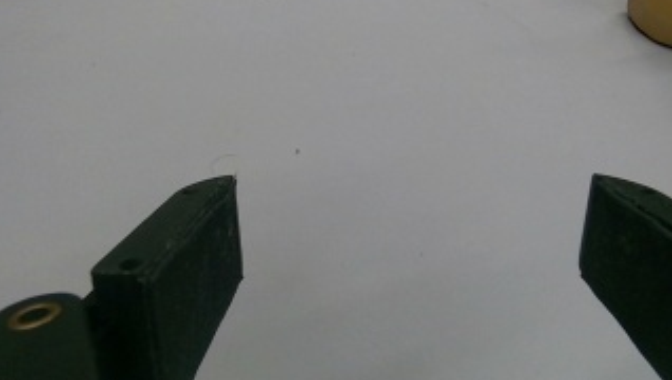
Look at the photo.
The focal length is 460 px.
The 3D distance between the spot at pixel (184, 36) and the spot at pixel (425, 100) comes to 16.0 cm.
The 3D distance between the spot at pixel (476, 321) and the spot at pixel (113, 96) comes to 21.9 cm.
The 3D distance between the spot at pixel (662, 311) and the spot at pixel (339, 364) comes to 11.1 cm.
